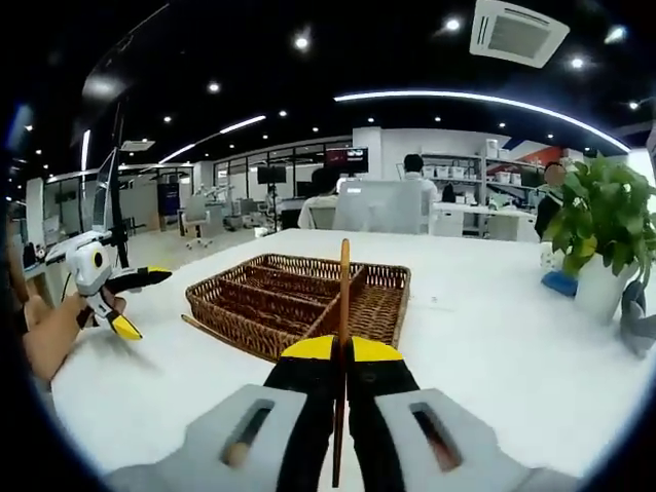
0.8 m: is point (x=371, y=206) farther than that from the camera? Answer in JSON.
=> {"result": true}
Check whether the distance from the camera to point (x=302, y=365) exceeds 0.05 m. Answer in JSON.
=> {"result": true}
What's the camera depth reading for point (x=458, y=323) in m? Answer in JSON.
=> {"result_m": 0.299}
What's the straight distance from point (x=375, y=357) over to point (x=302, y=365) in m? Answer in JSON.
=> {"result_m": 0.033}
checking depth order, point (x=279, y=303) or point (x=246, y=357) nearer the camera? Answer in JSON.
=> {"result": "point (x=246, y=357)"}
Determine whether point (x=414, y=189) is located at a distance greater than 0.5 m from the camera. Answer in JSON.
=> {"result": true}
